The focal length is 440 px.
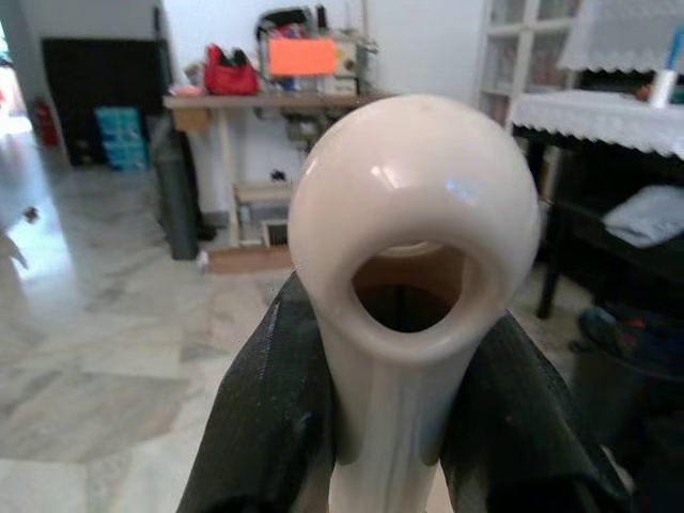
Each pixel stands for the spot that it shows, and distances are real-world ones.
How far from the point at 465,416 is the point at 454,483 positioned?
0.012 m

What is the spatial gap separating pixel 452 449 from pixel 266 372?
0.106ft

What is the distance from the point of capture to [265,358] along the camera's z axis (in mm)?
64

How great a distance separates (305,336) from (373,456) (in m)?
0.024

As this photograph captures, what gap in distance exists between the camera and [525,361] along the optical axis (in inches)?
2.56

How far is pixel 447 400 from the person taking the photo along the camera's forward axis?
6.4cm

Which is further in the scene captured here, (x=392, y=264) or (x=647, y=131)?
(x=647, y=131)

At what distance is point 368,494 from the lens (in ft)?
0.266

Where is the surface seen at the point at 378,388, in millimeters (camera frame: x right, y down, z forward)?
(4, 18, 60)

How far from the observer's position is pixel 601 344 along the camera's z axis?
1.011 meters

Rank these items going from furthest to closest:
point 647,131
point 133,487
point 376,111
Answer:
point 647,131
point 133,487
point 376,111

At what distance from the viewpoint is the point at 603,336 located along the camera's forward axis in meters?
1.053

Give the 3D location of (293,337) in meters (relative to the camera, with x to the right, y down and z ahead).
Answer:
(-0.008, 0.012, 0.066)

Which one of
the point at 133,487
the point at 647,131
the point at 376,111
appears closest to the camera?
the point at 376,111

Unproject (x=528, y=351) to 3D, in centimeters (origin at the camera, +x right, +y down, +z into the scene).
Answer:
(2.8, 1.5, 6.8)

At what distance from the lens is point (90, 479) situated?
98.7cm

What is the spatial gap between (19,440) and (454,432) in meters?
1.357

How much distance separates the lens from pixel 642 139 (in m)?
1.207

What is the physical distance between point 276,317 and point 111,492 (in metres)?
1.151

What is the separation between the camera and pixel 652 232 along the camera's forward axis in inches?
43.43

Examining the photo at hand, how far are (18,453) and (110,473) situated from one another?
243mm

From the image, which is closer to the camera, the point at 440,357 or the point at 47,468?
the point at 440,357

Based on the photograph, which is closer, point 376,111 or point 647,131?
point 376,111
